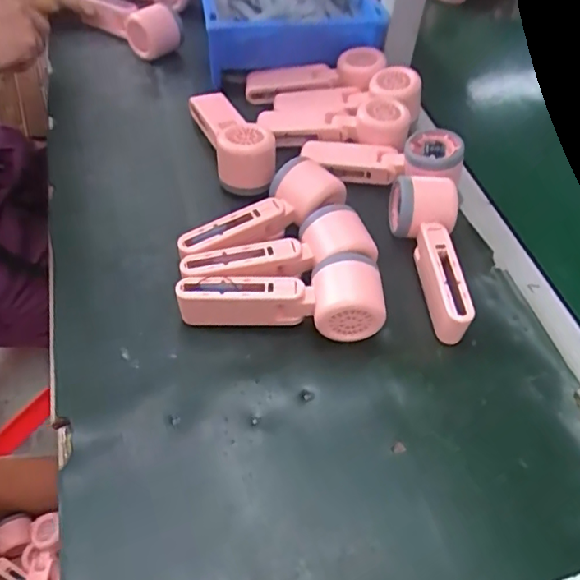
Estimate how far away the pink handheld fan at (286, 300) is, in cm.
47.5
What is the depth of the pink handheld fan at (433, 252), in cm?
51.5
